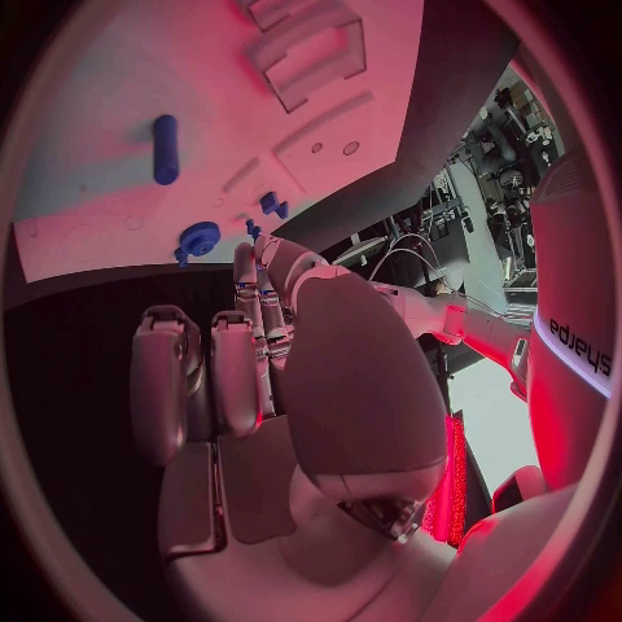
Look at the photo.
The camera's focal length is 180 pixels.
Operator: What depth would a depth sensor at the camera report for point (441, 206), in m? Roughly is fine.
Robot: 1.08 metres
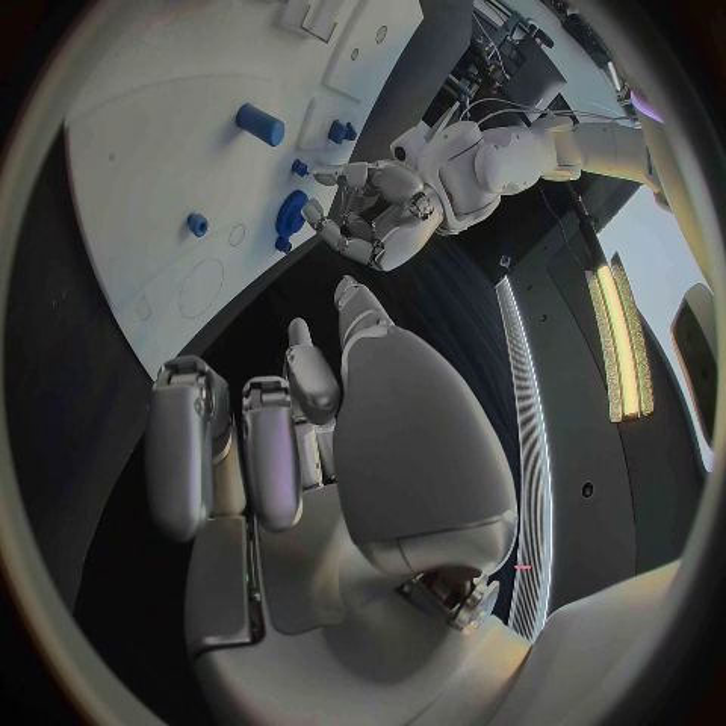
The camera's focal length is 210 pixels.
Operator: What depth would a depth sensor at the camera report for point (241, 206), in m? Roughly is fine.
Robot: 0.16 metres
